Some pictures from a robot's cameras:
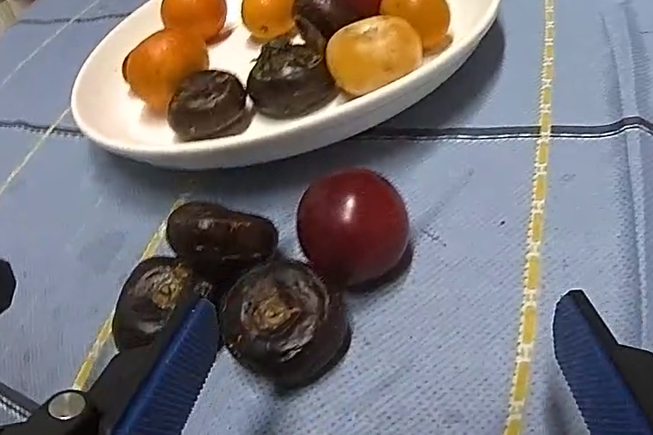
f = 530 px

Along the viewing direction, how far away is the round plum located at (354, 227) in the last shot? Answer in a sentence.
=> The estimated depth of the round plum located at (354, 227) in the last shot from the camera is 166 millimetres.
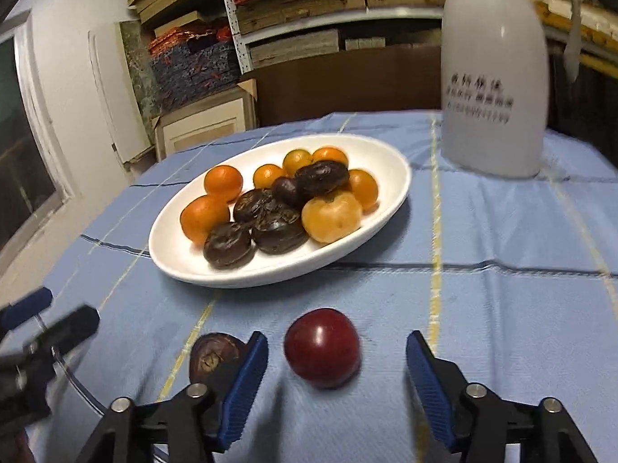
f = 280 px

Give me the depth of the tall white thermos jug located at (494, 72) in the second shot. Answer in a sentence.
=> From the lens, the tall white thermos jug located at (494, 72) in the second shot is about 195 millimetres away.
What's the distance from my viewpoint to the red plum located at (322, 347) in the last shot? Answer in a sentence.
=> The camera sees the red plum located at (322, 347) in the last shot at a depth of 127 millimetres.
